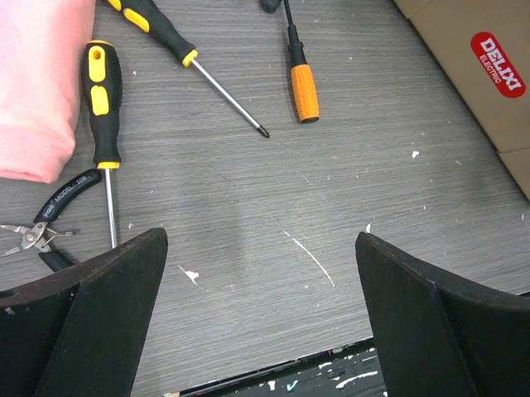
Q: Which one, the thin screwdriver at pixel (142, 12) or the shaft at pixel (108, 171), is closer to the gripper's fingertips? Format: JSON
A: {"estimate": "shaft"}
Q: From the shaft at pixel (108, 171), is the pliers at pixel (34, 236) down or up in the frame? Format: JSON
A: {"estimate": "down"}
Q: State whether the pliers at pixel (34, 236) appears to the left or right of the gripper in the photo. Format: JSON
A: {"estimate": "left"}
Q: If the camera-carrying gripper advances 80 mm, do the fingertips travel past the point even with the pliers at pixel (34, 236)? Format: JSON
A: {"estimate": true}
